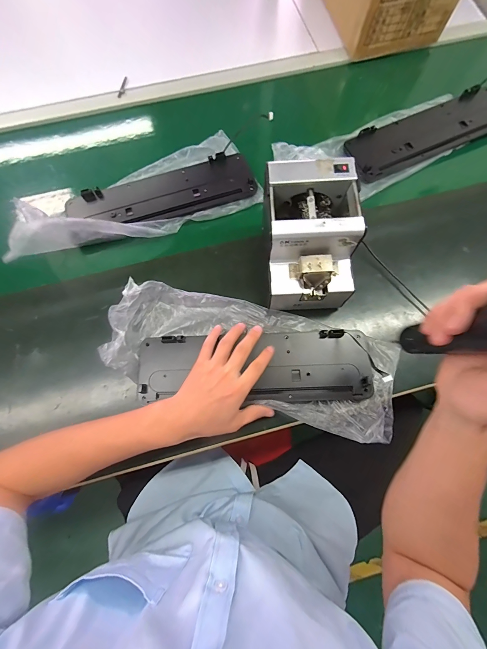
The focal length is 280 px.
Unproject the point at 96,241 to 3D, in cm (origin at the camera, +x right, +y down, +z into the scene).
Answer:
(-27.5, -15.7, 53.2)

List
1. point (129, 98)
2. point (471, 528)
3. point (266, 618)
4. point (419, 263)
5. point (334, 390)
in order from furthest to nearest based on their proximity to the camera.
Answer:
point (129, 98)
point (419, 263)
point (334, 390)
point (471, 528)
point (266, 618)

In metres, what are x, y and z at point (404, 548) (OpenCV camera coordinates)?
(0.199, 0.278, 0.350)

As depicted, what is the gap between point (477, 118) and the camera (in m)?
0.58

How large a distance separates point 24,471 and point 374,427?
0.45 m

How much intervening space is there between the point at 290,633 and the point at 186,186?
63.9 centimetres

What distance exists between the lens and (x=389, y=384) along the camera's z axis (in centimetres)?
44.3

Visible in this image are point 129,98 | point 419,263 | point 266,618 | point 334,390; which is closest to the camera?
point 266,618

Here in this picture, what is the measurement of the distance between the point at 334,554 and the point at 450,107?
0.91 meters

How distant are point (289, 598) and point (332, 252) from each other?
409 millimetres

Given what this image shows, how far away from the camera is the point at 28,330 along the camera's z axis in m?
0.48

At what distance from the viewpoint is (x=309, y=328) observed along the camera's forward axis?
472 millimetres

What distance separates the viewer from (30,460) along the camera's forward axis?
1.137ft

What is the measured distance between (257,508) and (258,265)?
391 millimetres

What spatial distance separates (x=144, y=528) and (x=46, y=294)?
0.44 m

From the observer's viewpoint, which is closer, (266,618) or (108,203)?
(266,618)

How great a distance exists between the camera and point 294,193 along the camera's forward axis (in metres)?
0.41

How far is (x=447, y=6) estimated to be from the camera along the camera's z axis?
23.46 inches

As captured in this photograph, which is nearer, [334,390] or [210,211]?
[334,390]

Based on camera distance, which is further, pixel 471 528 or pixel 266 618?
pixel 471 528

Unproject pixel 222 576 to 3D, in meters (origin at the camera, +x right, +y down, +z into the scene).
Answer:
(-0.021, 0.255, 0.286)

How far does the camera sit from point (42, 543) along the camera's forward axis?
0.79 metres

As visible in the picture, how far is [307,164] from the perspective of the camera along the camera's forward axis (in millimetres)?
399
